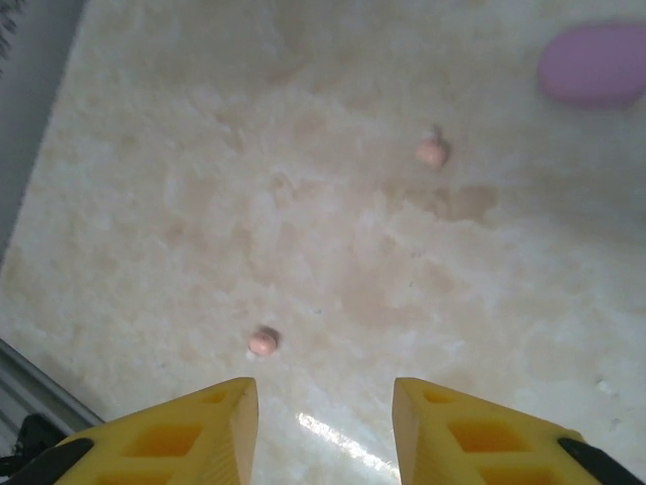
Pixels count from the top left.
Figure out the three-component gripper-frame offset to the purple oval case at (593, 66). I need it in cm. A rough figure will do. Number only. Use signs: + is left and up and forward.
-15, +7, +17
